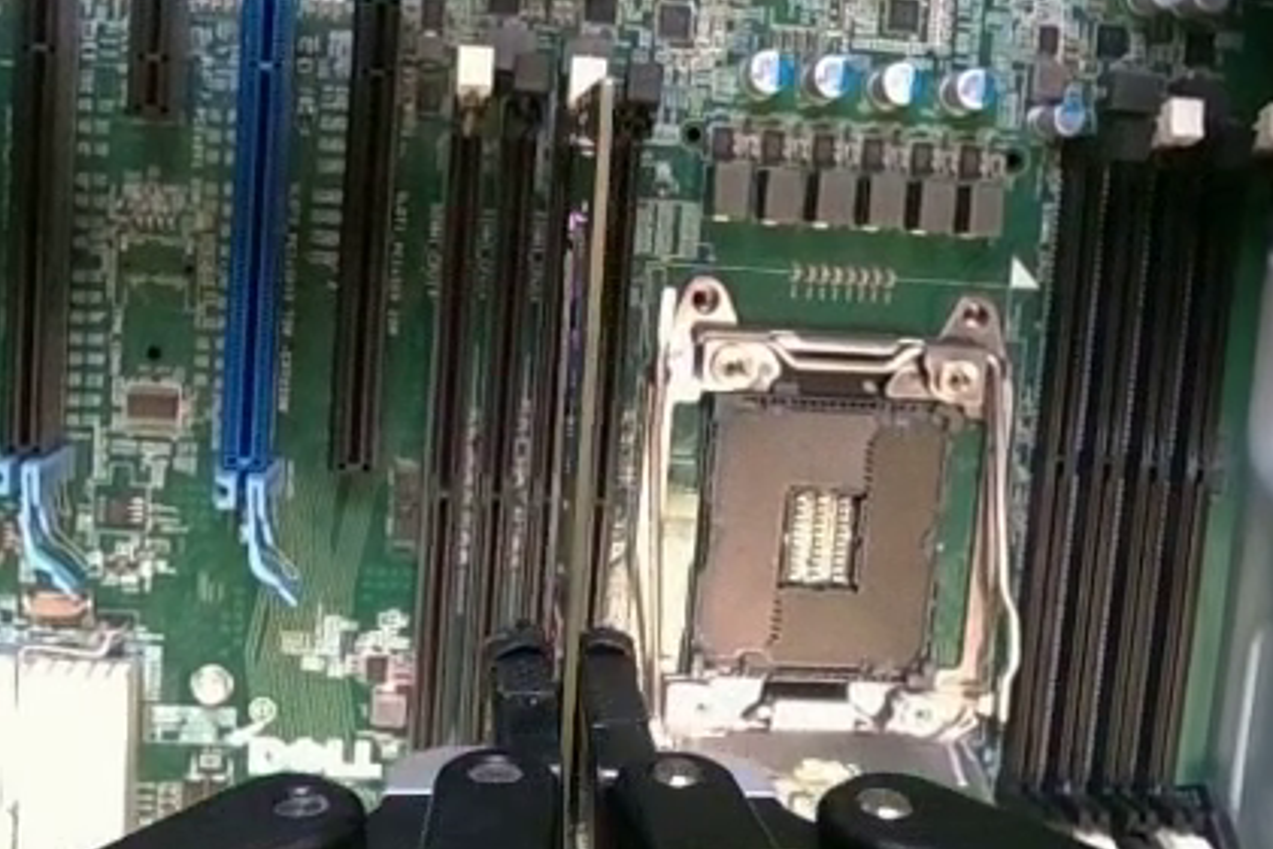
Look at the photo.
A gripper closing on the empty processor socket near x=816, y=541 needs an opening of about 1.9 inches.
From the lens, the empty processor socket near x=816, y=541 is about 9.6 inches away.
Judging by eye, the ram near x=577, y=332 is 9.1 inches from the camera.
